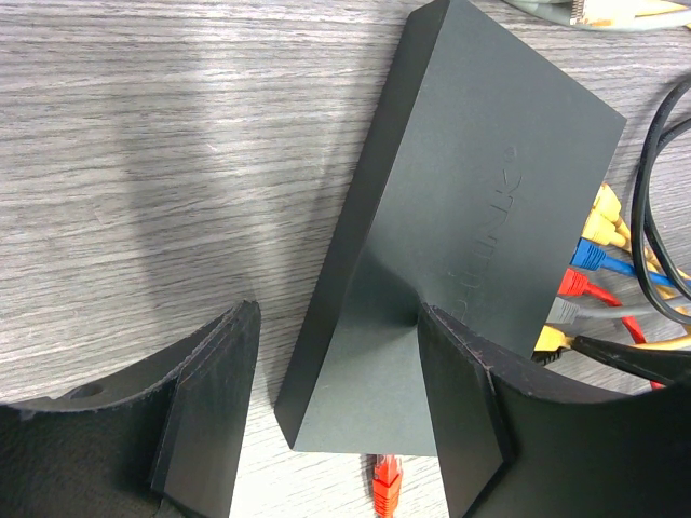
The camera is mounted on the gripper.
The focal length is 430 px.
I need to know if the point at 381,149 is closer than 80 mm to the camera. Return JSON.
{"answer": false}

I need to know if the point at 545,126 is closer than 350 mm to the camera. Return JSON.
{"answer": true}

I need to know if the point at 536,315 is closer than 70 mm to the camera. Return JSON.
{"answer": false}

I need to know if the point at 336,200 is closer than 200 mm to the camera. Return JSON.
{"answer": true}

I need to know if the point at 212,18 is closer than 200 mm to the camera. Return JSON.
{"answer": true}

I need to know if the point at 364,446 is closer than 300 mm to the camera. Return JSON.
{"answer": true}

